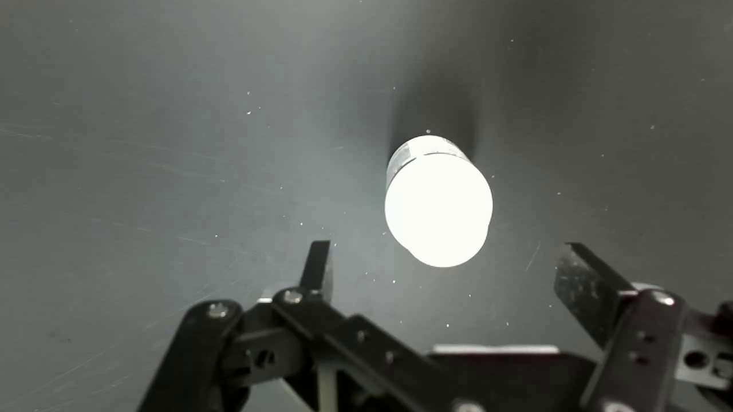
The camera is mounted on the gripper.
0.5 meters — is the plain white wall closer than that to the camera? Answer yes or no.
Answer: The camera can't see the plain white wall from here.
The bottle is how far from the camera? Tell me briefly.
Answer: Somewhere near 0.209 meters.
